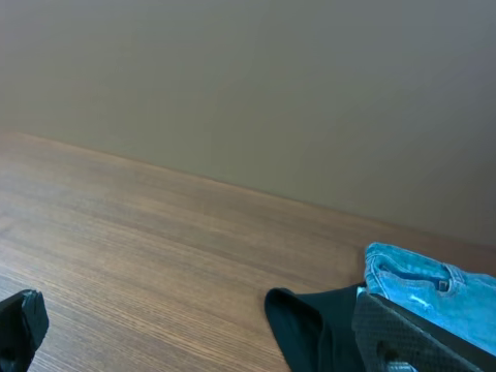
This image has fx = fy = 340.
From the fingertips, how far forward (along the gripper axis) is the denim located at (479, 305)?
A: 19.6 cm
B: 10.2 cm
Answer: A
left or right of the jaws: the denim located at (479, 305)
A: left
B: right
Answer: B
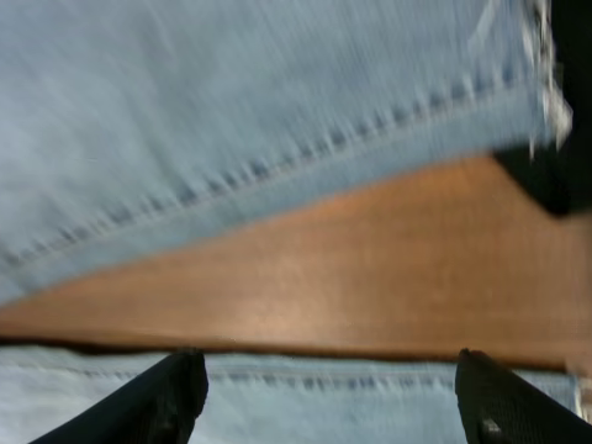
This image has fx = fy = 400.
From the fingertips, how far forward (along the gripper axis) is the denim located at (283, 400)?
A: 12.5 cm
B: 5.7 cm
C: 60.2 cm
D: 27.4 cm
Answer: A
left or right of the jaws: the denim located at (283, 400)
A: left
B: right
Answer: A
